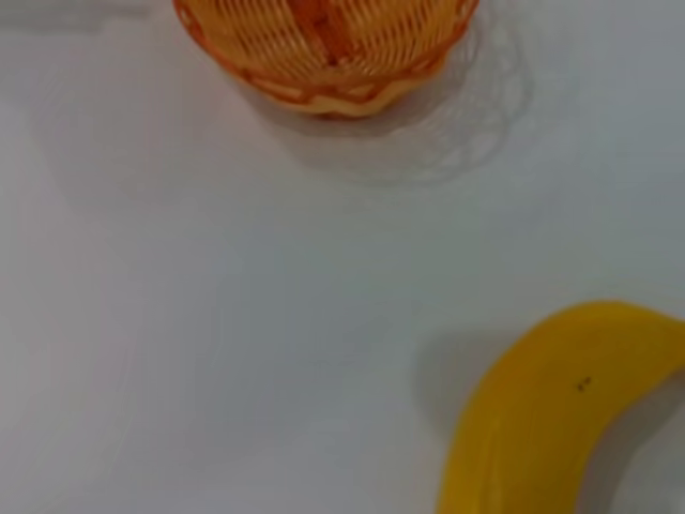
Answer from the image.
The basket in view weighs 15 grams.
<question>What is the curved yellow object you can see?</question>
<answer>A banana</answer>
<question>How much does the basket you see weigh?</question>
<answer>The basket weighs 15 grams.</answer>
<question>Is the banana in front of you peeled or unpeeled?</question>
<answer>Unpeeled</answer>
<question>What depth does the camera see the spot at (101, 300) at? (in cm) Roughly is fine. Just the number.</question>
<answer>24</answer>
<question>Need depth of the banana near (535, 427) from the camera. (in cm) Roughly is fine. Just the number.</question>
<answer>20</answer>
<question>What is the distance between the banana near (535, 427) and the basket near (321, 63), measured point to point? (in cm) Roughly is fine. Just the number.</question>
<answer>17</answer>
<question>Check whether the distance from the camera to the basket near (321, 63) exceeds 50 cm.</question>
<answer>Nope.</answer>
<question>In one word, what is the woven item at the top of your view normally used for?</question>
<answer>Storage</answer>
